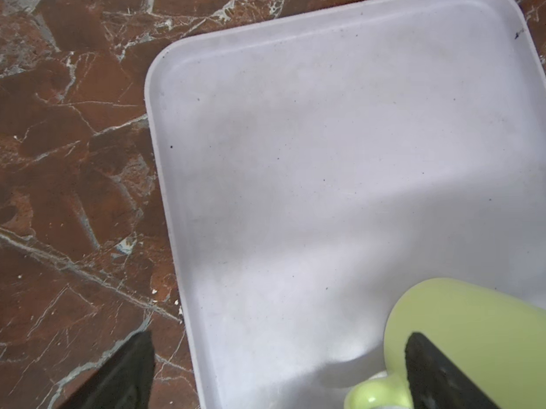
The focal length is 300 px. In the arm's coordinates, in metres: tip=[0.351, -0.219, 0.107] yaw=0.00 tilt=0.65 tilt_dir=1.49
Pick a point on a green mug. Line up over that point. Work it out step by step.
Green mug: pixel (523, 358)
Spot straight below the gripper: (271, 299)
Error right in the picture ≈ 0.092 m
Error up in the picture ≈ -0.009 m
Picture right, in the arm's axes = (cos(yaw), sin(yaw)) = (cos(0.00), sin(0.00)) = (1.000, 0.000)
Picture up, in the arm's axes = (-sin(yaw), cos(yaw)) = (0.000, 1.000)
Move = error right * picture right + error up * picture up = 0.092 * (1.000, 0.000) + (-0.009) * (0.000, 1.000) = (0.092, -0.009) m
Target = tip + move = (0.351, -0.219) + (0.092, -0.009) = (0.443, -0.228) m
Distance to move = sqrt(0.092^2 + (-0.009)^2) = 0.092 m
Lined up before moving (within 0.02 m)? 0.092 >= 0.02, so no
